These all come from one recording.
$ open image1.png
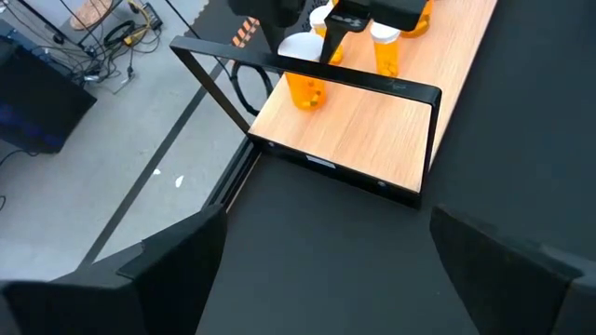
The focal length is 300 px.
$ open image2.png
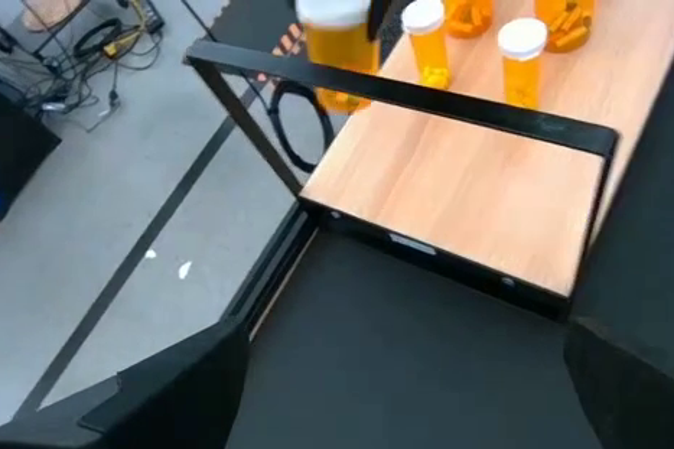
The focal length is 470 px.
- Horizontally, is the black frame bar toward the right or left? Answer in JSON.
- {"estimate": "left"}
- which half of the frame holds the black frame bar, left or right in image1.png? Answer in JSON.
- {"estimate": "right"}
